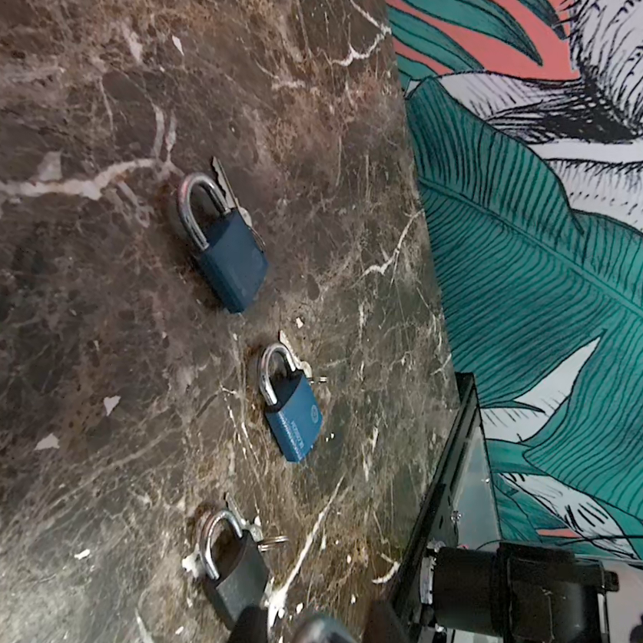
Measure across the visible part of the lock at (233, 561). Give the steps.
True span ≈ 3.0 cm
Endpoints: (202, 583), (257, 546)
Apparent span = √((257 − 202)² + (583 − 546)²) = 66 px
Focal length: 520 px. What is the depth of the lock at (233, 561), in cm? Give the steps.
Depth = focal length × true span / apparent span = 520 × 3.0 / 66 = 23.6 cm
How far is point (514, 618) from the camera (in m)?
0.388
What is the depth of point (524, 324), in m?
0.661
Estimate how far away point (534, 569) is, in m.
0.390
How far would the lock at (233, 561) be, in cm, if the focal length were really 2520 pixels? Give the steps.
Depth = focal length × true span / apparent span = 2520 × 3.0 / 66 = 114.5 cm
